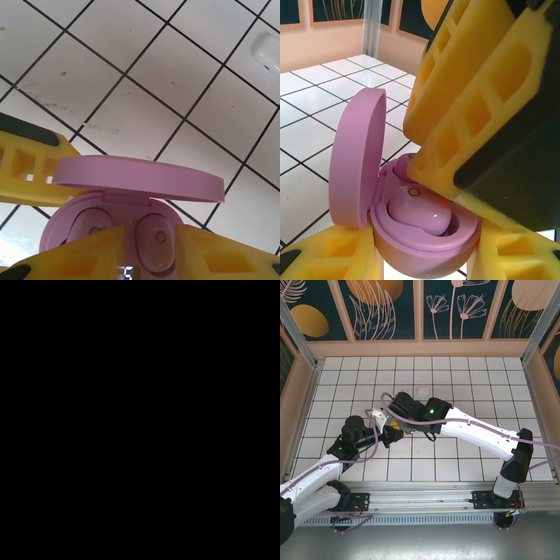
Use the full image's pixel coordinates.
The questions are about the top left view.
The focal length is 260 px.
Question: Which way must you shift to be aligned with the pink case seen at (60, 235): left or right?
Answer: Going by the photo, left.

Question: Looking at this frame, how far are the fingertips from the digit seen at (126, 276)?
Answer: Close to 0.6 in.

